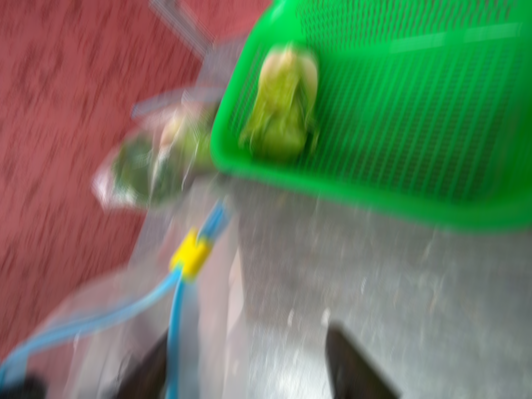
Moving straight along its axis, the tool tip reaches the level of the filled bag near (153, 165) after 30.6 centimeters.
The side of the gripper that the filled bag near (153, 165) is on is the left.
